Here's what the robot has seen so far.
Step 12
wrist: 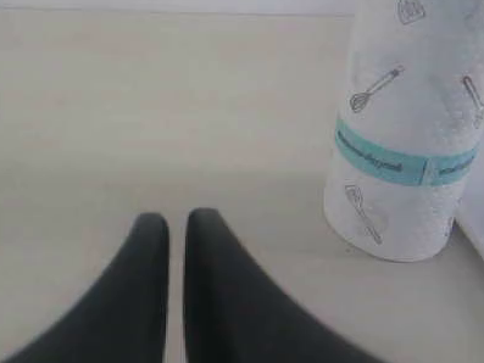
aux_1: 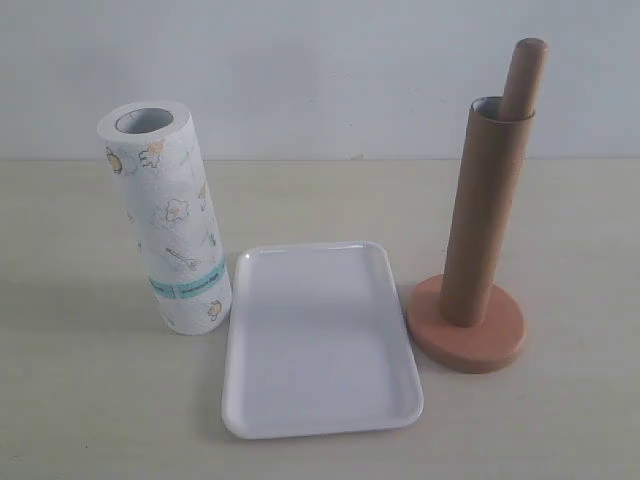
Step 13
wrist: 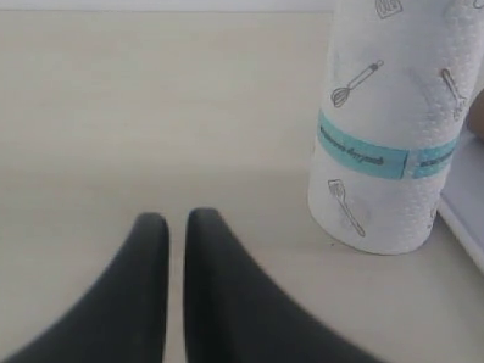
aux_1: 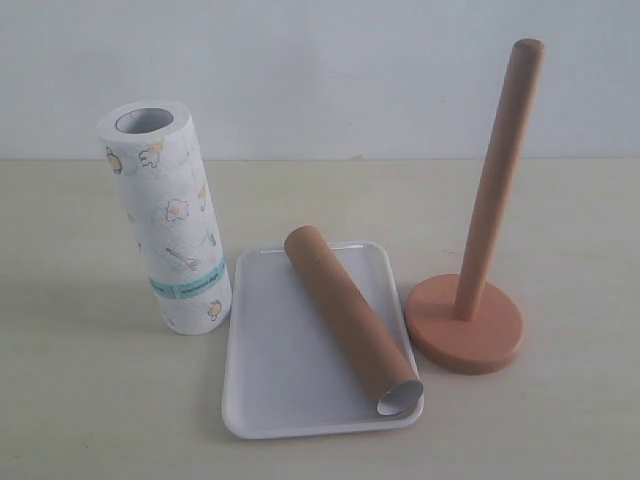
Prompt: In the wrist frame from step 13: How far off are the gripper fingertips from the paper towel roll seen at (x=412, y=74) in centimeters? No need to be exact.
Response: 22

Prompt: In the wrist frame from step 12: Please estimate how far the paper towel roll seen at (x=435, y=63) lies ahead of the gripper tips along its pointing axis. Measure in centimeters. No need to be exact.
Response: 19

